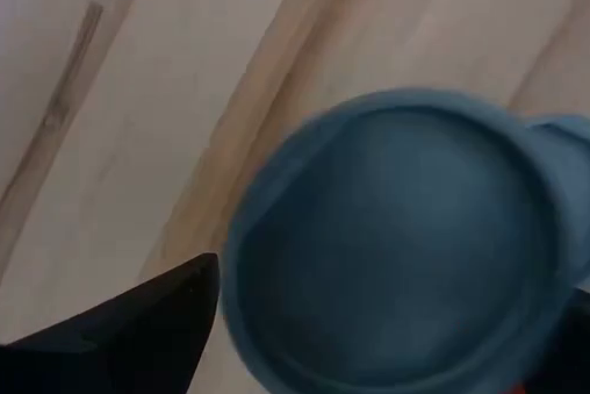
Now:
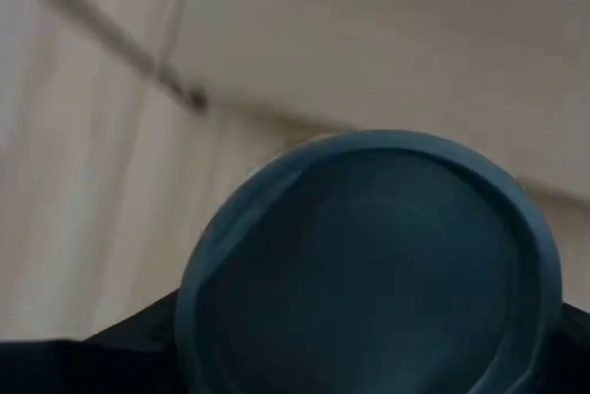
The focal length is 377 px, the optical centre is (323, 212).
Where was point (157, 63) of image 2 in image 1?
out of view
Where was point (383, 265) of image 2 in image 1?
moved
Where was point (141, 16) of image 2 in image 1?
out of view
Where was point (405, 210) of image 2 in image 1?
moved
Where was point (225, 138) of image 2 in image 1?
out of view
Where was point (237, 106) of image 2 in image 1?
out of view
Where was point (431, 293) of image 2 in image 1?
moved
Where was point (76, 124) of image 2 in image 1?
out of view
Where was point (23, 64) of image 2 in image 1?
out of view
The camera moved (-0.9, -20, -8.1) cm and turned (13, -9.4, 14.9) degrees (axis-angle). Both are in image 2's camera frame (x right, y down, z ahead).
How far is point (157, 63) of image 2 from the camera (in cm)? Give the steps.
Match in image 1: out of view, so can't triangulate
Depth by eye ≈ 24.0 cm
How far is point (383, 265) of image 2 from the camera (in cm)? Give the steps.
Match in image 1: it moved, so can't triangulate
Depth by eye ≈ 7.2 cm
